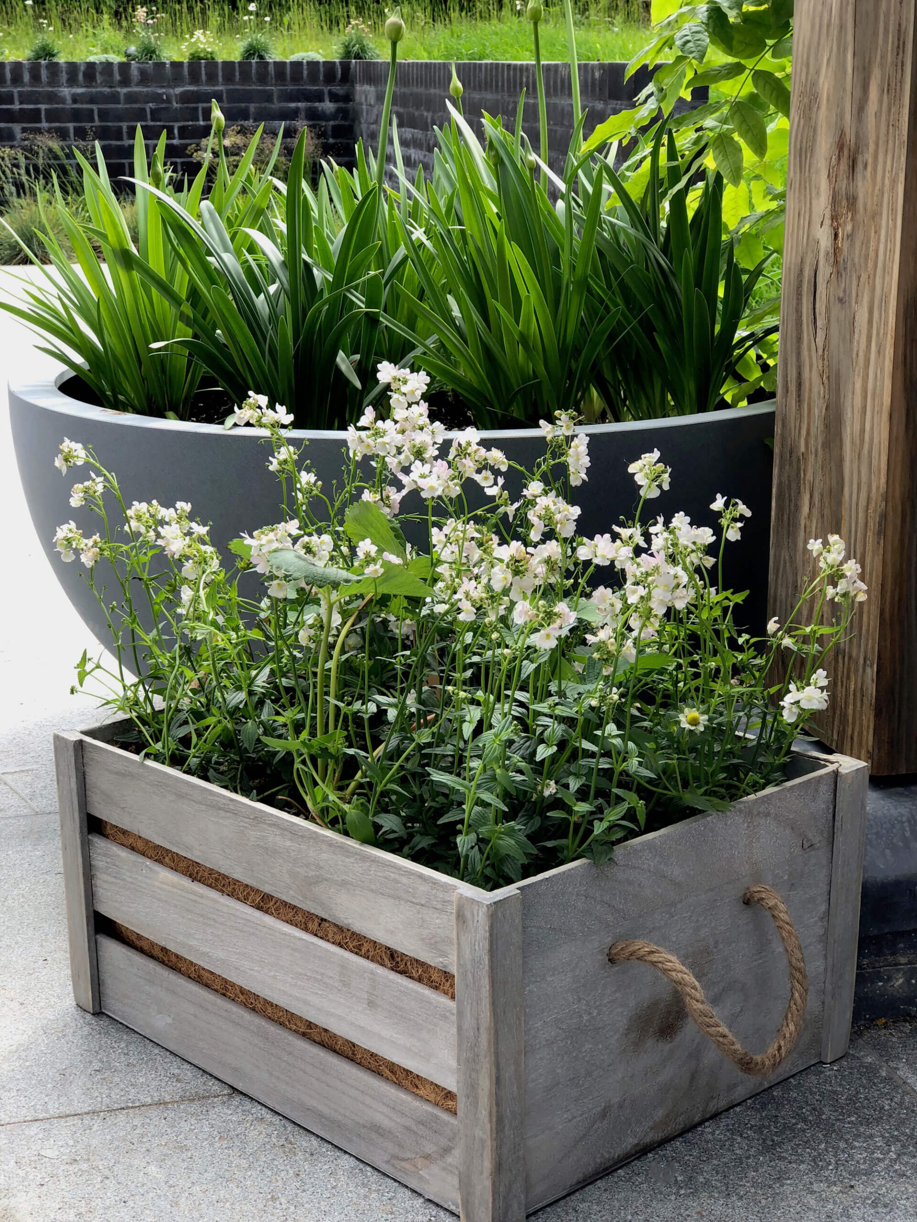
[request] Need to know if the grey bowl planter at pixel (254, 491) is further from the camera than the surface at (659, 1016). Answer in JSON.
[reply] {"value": true}
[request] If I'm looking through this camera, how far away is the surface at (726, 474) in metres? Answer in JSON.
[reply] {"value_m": 1.87}
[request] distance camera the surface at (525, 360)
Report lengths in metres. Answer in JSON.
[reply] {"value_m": 1.89}
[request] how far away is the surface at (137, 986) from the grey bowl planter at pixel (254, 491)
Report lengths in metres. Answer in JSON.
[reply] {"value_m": 0.46}
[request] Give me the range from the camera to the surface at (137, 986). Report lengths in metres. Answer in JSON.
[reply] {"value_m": 1.66}
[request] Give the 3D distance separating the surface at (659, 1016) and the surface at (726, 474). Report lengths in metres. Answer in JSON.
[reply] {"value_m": 0.58}
